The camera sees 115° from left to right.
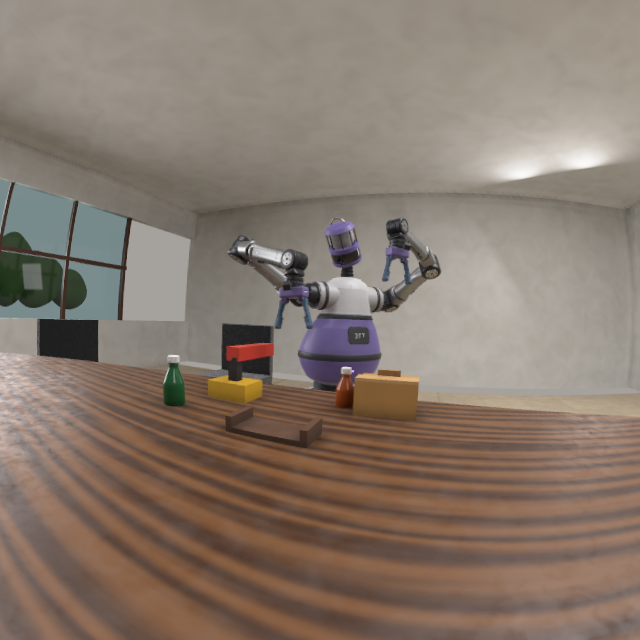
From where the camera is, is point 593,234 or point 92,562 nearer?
point 92,562

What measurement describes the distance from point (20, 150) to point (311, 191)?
4769mm

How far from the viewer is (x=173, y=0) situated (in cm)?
125.9

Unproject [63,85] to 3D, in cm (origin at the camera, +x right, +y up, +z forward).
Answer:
(-256.0, 234.0, 179.3)

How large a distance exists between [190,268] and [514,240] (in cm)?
630.8

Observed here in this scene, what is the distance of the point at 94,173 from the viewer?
12.416 ft

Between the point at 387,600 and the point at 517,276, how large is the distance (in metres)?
5.340

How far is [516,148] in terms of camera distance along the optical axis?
303.5cm

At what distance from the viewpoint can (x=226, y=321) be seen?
19.946 feet

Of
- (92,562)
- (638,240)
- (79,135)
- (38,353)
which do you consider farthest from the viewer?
(638,240)

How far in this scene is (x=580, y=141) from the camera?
244.0 cm

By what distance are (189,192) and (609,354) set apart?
7.993 meters

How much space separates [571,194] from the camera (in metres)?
3.805

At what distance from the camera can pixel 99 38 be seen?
1.403 meters

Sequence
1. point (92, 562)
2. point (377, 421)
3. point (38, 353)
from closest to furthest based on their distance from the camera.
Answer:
point (92, 562), point (377, 421), point (38, 353)

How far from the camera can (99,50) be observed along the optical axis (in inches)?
60.57

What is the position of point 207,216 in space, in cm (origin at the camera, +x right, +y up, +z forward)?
(-242.3, 222.9, 630.8)

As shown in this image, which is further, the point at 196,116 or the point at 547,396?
the point at 547,396

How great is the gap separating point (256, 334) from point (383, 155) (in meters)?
2.974

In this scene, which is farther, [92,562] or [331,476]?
[331,476]

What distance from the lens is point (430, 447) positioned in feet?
1.819

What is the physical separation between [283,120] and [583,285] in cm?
518.1

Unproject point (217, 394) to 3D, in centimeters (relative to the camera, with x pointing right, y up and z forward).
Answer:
(-29.7, -21.6, 87.1)
